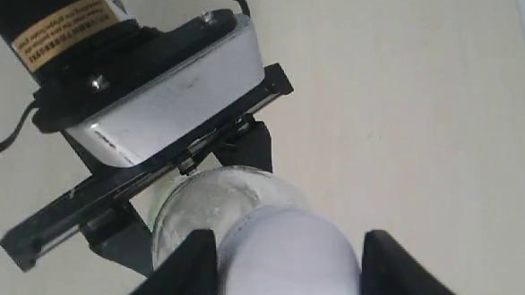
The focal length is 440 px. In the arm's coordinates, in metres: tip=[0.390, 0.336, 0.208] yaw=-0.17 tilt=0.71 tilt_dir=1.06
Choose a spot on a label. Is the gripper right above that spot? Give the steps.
Label: pixel (92, 14)
Spot straight below the gripper: (192, 272)
Offset right in the picture ≈ -0.070 m
Offset up in the picture ≈ 0.106 m
Picture right, in the arm's axes = (cos(yaw), sin(yaw)) = (cos(-0.17), sin(-0.17)) = (0.986, -0.169)
Picture up, in the arm's axes = (-sin(yaw), cos(yaw)) = (0.169, 0.986)
Move = offset right × picture right + offset up × picture up = -0.070 × (0.986, -0.169) + 0.106 × (0.169, 0.986) = (-0.051, 0.116) m
Target = tip + move = (0.390, 0.336) + (-0.051, 0.116) = (0.339, 0.452) m
Distance to move = √((-0.051)² + 0.116²) = 0.127 m
Lined up (within 0.02 m)? 0.127 ≥ 0.02, so no
